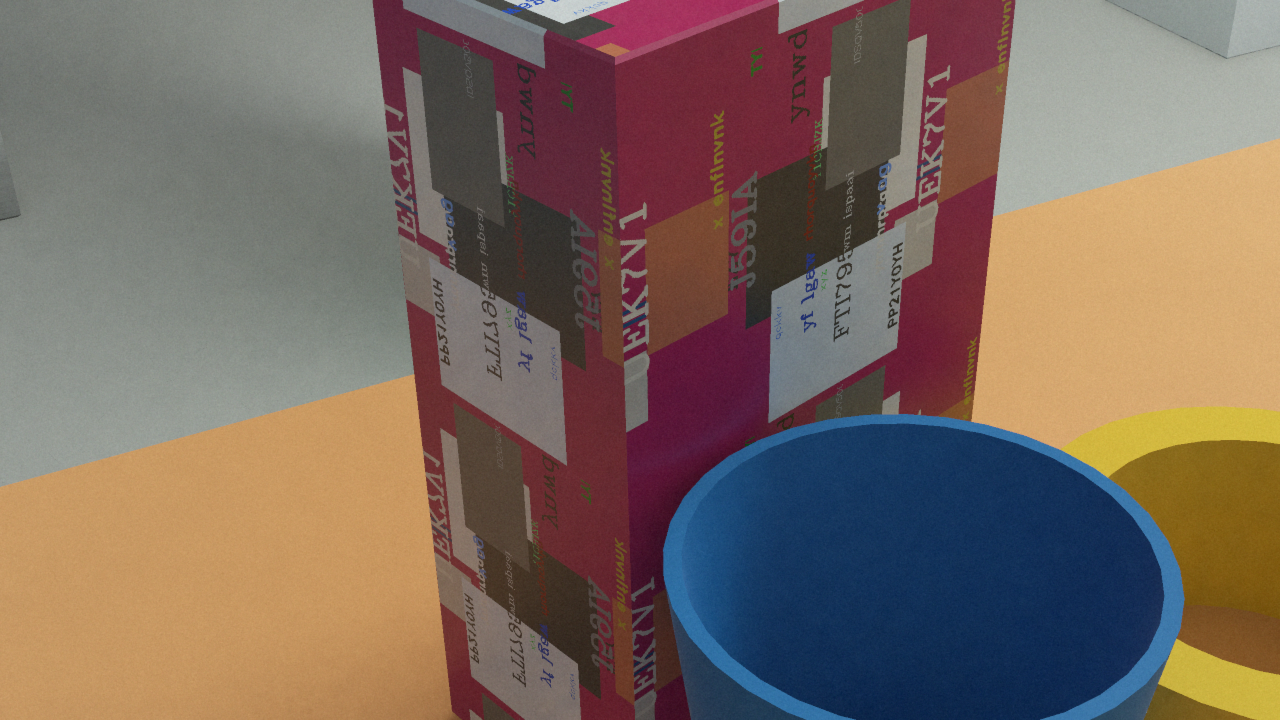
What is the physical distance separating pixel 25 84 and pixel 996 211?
1376 mm

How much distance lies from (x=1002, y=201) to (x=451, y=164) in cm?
181.6

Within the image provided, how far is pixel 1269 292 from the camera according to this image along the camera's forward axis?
51.7cm

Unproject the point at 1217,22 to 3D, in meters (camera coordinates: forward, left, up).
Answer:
(2.373, -0.817, 0.477)

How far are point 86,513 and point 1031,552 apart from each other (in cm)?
25.3

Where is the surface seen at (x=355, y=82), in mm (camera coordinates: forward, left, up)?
(2375, 403, 393)

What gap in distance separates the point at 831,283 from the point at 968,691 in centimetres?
8.5

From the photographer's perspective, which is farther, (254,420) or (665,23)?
(254,420)

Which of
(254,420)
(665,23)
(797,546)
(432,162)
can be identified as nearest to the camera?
(665,23)

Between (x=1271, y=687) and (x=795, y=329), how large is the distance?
11.0cm

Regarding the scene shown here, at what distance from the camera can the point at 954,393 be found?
1.138 ft

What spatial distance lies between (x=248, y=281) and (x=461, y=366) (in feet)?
5.420

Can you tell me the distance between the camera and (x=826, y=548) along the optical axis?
0.312 m

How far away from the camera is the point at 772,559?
12.06 inches

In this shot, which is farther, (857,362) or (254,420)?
(254,420)

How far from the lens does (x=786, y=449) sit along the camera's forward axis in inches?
11.78

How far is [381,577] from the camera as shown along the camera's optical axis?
41.2cm

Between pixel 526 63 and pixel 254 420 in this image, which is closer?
pixel 526 63

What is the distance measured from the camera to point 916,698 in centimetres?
32.7

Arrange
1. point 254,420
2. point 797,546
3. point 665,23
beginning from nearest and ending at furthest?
1. point 665,23
2. point 797,546
3. point 254,420

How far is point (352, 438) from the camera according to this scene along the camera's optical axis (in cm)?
46.2

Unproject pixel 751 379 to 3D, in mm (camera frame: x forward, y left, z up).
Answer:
(295, -20, -3)

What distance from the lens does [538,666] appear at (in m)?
0.332
